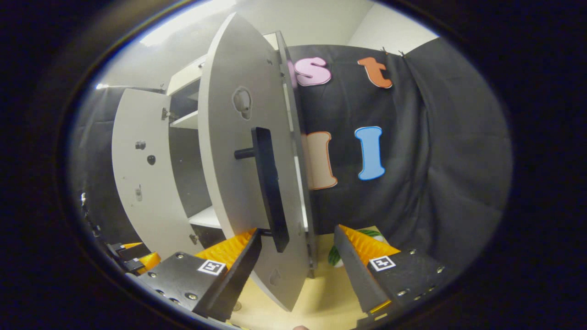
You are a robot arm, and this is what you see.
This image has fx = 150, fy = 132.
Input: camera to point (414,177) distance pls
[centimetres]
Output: 60.0 cm
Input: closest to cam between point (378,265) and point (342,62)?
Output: Point (378,265)
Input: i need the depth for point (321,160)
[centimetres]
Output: 68.7 cm
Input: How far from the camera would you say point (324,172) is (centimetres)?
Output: 69.7 cm
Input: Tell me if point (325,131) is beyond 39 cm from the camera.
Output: Yes
